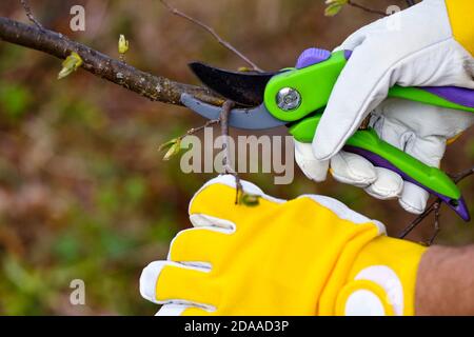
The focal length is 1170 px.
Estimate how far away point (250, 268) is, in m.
0.746
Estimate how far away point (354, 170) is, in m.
0.822
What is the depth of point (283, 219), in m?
0.761
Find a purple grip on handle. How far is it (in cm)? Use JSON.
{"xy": [406, 177], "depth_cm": 82.6}
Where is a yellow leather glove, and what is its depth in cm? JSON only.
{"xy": [281, 260], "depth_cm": 74.9}
